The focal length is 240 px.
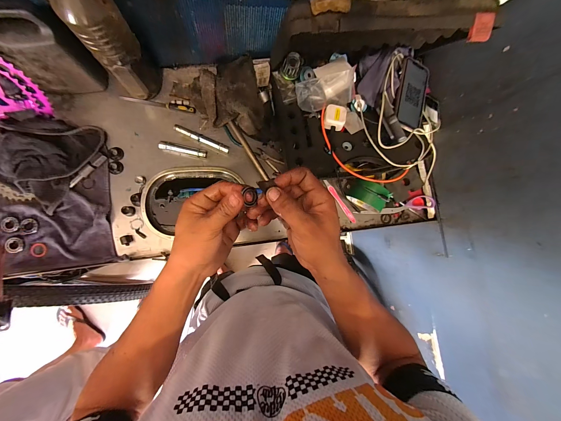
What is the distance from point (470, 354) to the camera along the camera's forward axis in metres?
0.58

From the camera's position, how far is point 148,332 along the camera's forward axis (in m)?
0.30

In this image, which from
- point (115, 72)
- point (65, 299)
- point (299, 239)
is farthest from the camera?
point (65, 299)

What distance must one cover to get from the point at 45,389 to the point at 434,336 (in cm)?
100.6

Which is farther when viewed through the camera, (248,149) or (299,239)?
(248,149)

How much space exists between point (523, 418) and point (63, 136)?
1.08 metres

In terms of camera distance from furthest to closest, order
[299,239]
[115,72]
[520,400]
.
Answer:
[520,400]
[115,72]
[299,239]

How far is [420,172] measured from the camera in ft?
2.04

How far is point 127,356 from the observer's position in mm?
299

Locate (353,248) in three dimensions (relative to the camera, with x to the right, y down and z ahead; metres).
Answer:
(0.346, 0.180, 1.138)

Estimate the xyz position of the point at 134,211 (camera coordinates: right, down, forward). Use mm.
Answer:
(-318, 3, 526)

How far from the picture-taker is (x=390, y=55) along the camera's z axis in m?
0.50

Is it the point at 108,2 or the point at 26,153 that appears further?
the point at 26,153

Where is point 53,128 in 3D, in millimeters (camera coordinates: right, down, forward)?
(-449, -161, 475)

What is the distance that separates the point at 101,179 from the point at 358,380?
592 mm

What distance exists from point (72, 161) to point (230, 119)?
13.35 inches

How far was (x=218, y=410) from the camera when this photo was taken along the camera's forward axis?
211 millimetres

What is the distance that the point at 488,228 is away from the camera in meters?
0.50

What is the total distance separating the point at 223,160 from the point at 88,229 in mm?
316

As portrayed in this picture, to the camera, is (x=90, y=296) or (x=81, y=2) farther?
(x=90, y=296)

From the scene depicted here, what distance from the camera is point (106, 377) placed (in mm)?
299

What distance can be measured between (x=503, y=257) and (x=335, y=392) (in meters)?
0.48

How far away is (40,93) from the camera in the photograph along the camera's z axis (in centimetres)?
43.1
